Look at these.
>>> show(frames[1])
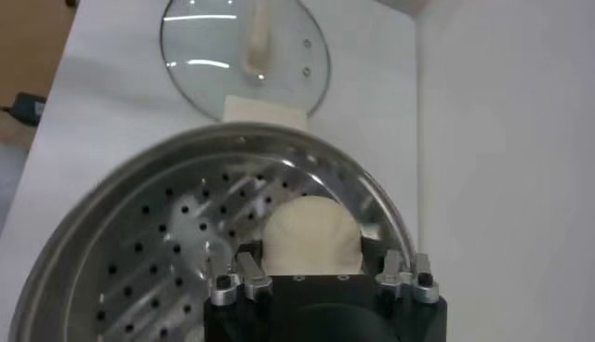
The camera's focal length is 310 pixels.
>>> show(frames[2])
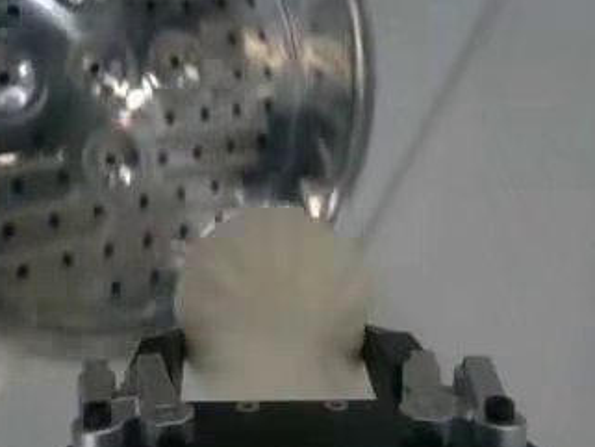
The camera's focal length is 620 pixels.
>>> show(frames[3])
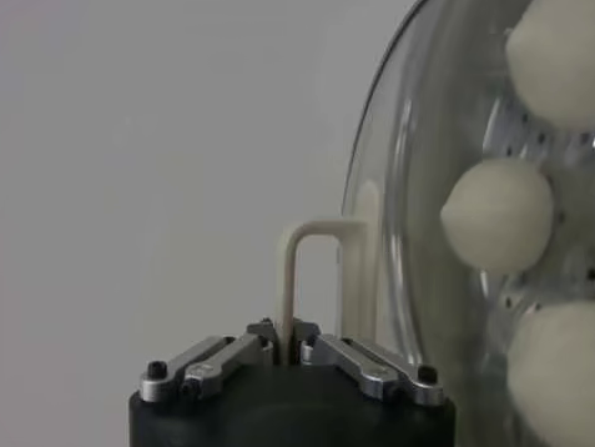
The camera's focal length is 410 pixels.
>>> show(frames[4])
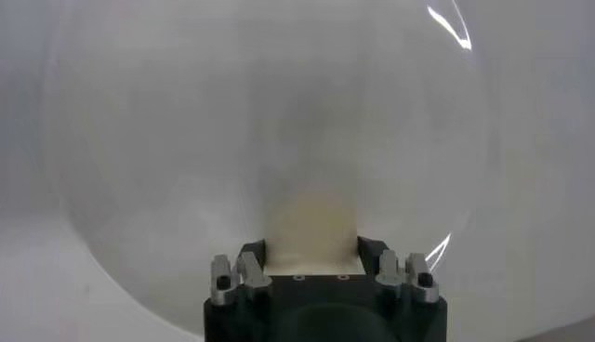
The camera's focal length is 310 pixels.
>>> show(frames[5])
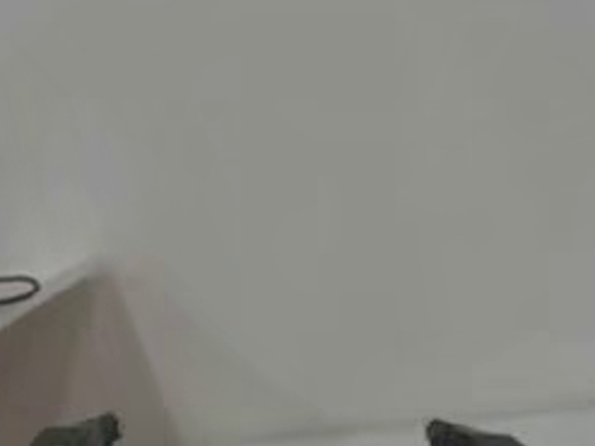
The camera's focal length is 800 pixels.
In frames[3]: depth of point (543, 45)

Point (543, 45) sits about 0.188m away.

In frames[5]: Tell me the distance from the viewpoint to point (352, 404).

It's about 0.738m away.

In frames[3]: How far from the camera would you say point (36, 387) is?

Depth: 0.478m.

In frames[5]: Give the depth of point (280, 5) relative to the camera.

It's about 0.716m away.

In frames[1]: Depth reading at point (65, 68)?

It's 0.427m away.

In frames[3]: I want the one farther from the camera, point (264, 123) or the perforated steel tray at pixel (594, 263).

Point (264, 123) is further away.

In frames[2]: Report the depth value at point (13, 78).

0.312m.

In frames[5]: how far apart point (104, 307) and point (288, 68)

About 0.296m, straight-line.

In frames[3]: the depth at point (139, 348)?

Close to 0.494m.

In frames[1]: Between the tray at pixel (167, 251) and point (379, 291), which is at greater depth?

The tray at pixel (167, 251).

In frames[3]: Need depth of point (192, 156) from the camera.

It's about 0.493m away.

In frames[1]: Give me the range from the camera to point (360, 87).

Close to 0.576m.

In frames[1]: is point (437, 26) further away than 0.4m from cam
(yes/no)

yes

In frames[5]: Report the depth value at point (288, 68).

Depth: 0.721m.

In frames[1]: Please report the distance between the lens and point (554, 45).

I'd estimate 0.414m.

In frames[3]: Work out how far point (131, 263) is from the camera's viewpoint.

Around 0.490m.

